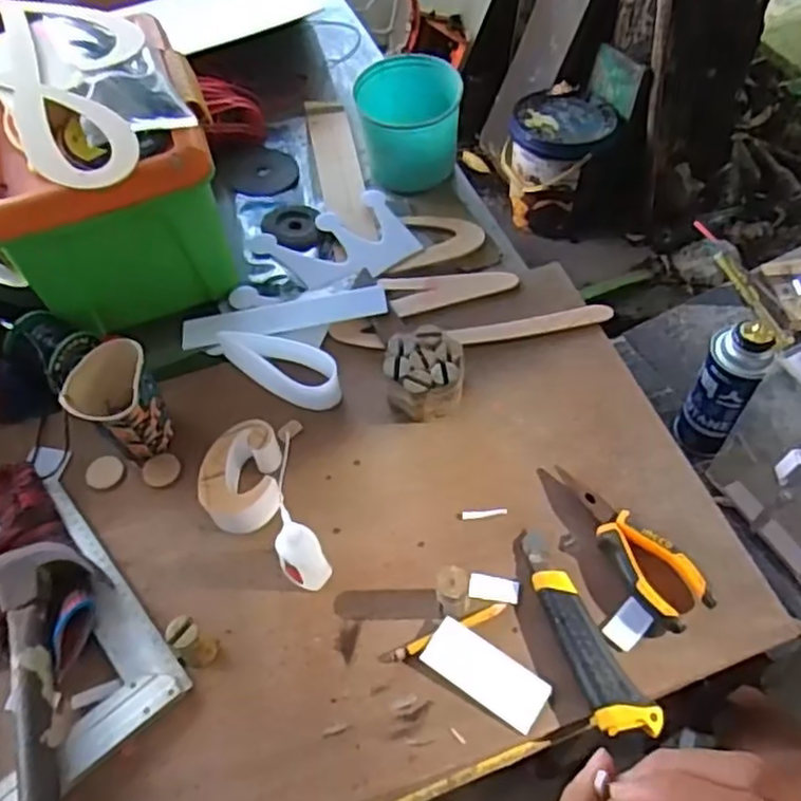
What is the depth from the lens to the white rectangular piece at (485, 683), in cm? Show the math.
Edge pixels: (431, 636), (540, 713)
Real span across the line of sight ≈ 10.0 cm
Span in pixels = √((540 - 431)² + (713 - 636)²) = 133 px
Focal length ≈ 730 px
Depth = focal length × real span / span in pixels = 730 × 10.0 / 133 = 54.9 cm
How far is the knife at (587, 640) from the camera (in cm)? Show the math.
Edge pixels: (522, 541), (657, 737)
Real span across the line of sight ≈ 18.1 cm
Span in pixels = √((657 - 522)² + (737 - 541)²) = 238 px
Depth = focal length × real span / span in pixels = 730 × 18.1 / 238 = 55.5 cm
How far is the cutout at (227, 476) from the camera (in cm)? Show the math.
Edge pixels: (244, 421), (243, 534)
Real span across the line of sight ≈ 9.9 cm
Span in pixels = √((244 - 243)² + (534 - 421)²) = 113 px
Depth = focal length × real span / span in pixels = 730 × 9.9 / 113 = 64.0 cm
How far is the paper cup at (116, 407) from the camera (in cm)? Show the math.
Edge pixels: (95, 347), (142, 463)
Real span across the line of sight ≈ 11.2 cm
Span in pixels = √((142 - 95)² + (463 - 347)²) = 125 px
Depth = focal length × real span / span in pixels = 730 × 11.2 / 125 = 65.4 cm
